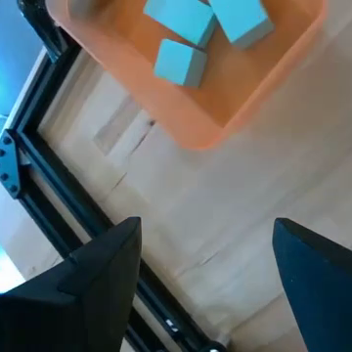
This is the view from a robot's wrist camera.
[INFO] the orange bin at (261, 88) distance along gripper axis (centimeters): 10
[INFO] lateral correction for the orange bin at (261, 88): right
